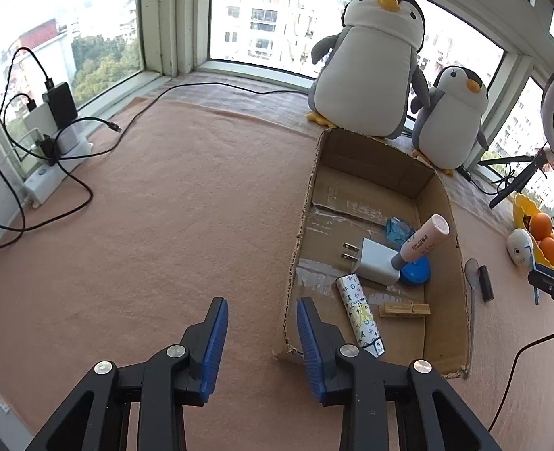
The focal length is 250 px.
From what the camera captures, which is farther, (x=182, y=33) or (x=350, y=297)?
(x=182, y=33)

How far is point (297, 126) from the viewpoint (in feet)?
1.288

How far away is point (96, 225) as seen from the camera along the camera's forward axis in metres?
0.227

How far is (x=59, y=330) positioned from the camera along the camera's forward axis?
0.153 metres

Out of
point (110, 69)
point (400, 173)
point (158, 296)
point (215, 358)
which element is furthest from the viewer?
point (110, 69)

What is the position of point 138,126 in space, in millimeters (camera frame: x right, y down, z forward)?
(-225, -169, 342)

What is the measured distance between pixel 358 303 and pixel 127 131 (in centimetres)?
40.6

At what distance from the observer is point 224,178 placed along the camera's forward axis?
0.960ft

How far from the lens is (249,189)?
288mm

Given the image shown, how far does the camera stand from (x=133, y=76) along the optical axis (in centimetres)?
41.3

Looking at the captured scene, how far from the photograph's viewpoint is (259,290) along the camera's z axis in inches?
8.60

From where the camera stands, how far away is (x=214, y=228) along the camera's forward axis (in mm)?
250

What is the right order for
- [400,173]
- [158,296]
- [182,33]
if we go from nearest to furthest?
[158,296] → [400,173] → [182,33]

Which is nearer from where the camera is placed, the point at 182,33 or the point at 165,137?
the point at 165,137

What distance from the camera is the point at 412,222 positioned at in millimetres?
295

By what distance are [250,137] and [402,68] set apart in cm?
27.3

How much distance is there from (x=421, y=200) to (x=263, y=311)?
0.262 m

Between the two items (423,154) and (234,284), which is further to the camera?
(423,154)

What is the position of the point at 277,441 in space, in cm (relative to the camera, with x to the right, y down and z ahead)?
(0.3, 17.0, 14.2)

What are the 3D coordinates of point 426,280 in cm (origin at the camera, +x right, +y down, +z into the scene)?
(17.3, 6.0, 24.4)

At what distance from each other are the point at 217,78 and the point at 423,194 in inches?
18.70

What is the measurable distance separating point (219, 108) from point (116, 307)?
0.352m

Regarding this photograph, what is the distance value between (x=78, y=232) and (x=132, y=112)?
26.3 cm
